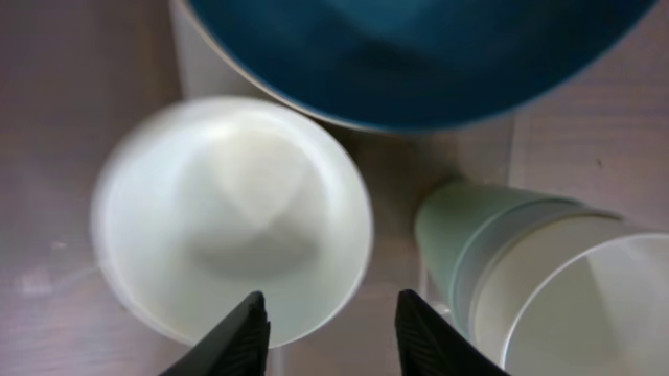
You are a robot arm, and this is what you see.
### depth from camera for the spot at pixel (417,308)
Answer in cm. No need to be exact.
8cm

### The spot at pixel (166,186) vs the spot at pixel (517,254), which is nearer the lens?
the spot at pixel (517,254)

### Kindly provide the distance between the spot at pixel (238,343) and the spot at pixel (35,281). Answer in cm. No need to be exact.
24cm

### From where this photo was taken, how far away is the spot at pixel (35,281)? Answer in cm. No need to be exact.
22cm

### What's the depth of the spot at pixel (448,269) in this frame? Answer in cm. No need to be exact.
15cm

